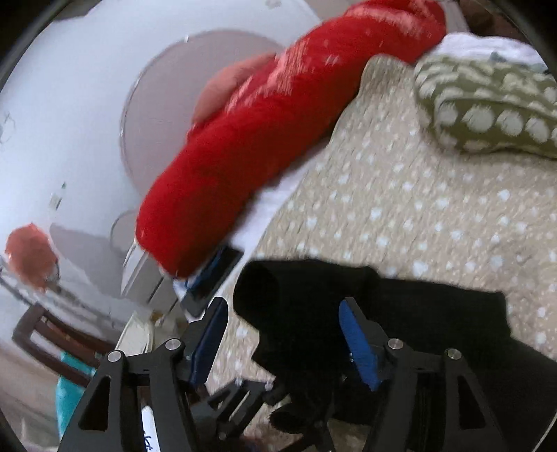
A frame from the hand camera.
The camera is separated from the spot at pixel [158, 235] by 36.1 cm.
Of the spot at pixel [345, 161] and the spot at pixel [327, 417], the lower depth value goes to the spot at pixel [327, 417].
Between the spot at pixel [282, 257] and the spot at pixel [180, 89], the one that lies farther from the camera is the spot at pixel [180, 89].
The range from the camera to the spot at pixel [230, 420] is 12.8 cm.
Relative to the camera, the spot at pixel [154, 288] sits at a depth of 101.7 cm.
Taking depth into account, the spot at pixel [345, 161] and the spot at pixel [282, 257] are 19.3 cm apart.
